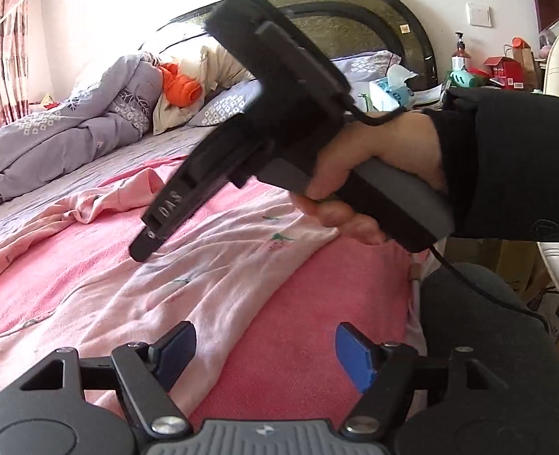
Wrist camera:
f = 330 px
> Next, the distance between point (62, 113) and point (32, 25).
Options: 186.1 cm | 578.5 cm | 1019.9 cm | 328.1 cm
186.1 cm
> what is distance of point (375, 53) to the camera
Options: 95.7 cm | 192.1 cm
95.7 cm
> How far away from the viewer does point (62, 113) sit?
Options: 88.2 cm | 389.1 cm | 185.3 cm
88.2 cm
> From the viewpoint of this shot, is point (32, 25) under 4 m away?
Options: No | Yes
Yes
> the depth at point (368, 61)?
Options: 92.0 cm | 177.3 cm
92.0 cm
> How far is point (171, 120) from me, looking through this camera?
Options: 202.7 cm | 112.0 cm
112.0 cm
